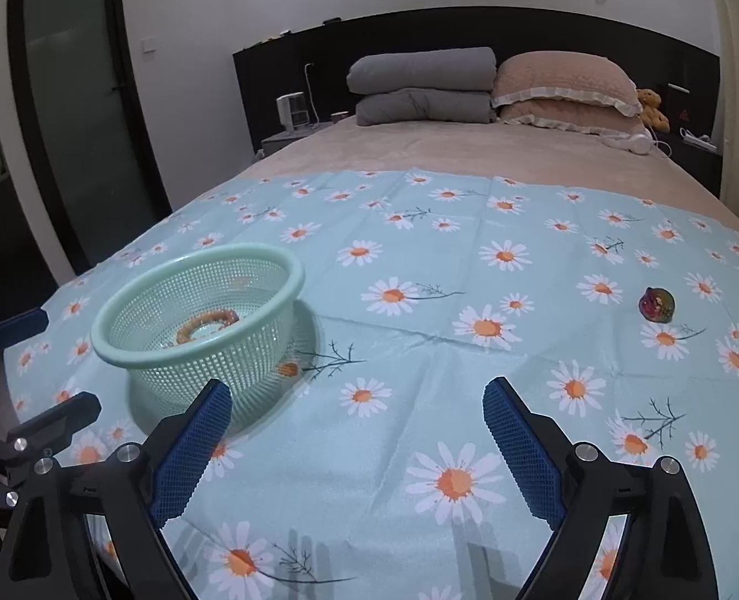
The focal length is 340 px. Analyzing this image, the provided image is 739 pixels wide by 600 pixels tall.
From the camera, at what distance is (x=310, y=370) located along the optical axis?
0.953ft

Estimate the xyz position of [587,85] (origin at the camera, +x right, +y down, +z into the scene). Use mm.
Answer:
(861, -816, 918)

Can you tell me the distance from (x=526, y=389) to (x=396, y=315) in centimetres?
14.2

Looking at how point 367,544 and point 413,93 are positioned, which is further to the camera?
point 413,93

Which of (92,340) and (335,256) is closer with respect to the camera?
(92,340)

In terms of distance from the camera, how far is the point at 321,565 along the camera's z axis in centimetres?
16.0

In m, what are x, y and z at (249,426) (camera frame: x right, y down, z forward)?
(-0.093, 0.100, 0.243)

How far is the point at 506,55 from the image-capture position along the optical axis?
1234 millimetres

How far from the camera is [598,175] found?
24.12 inches

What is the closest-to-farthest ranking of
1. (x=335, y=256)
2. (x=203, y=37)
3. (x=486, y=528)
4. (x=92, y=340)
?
(x=486, y=528) → (x=92, y=340) → (x=335, y=256) → (x=203, y=37)

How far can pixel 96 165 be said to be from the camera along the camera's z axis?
117.5 centimetres

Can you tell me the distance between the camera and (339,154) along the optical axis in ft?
3.032

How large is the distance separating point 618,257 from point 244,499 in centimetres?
48.7

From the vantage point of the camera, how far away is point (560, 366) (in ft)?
0.836

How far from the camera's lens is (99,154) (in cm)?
117.1

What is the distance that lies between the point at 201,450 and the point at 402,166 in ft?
2.435

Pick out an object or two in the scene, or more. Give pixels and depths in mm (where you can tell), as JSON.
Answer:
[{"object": "dark door", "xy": [76, 103]}, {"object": "small heater", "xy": [293, 111], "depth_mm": 1618}, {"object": "orange bead bracelet", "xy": [212, 314]}, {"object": "small iridescent trinket", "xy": [657, 304]}, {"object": "mint-green mesh basket", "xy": [199, 258]}, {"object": "teddy bear", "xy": [652, 106]}]

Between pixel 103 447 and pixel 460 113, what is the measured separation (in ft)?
4.762
